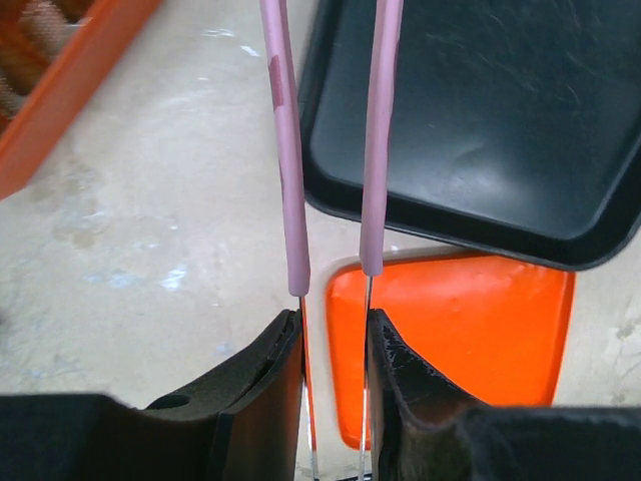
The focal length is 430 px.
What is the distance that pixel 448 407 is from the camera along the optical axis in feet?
0.218

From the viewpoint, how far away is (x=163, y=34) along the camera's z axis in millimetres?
245

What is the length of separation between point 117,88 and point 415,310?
24.2 cm

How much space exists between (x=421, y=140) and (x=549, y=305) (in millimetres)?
170

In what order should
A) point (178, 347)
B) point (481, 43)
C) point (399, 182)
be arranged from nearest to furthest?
point (481, 43)
point (399, 182)
point (178, 347)

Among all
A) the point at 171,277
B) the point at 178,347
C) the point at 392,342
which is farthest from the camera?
the point at 178,347

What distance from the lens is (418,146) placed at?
10.67 inches

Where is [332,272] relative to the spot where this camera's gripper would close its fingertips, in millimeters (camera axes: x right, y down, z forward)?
(3, -4, 162)

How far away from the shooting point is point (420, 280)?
0.308m

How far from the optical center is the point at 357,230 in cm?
29.7

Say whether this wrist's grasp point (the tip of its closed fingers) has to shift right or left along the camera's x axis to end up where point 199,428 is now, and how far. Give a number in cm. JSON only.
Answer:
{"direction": "left", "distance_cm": 1.9}

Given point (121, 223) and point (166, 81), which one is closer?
point (166, 81)

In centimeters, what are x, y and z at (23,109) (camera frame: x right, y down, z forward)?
(-13.3, -5.9, 20.4)

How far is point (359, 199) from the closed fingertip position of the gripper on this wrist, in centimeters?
13.9

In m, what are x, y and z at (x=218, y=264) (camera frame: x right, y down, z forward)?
(-0.070, 0.016, 0.307)

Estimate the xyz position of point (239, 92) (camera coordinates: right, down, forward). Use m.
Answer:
(-0.047, -0.087, 0.258)

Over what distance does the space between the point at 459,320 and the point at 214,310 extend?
185 millimetres

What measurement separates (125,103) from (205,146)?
50mm

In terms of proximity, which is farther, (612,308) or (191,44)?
(612,308)

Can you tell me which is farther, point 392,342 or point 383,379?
point 392,342

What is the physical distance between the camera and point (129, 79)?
25.5cm

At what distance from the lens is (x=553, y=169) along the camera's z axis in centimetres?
27.7

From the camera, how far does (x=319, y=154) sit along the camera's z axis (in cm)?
27.3

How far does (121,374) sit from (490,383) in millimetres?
301

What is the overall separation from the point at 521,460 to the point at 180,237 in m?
0.290

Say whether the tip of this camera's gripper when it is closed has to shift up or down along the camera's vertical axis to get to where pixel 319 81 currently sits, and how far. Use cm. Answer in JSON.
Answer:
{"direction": "up", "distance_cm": 11.8}

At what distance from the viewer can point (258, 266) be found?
308 mm
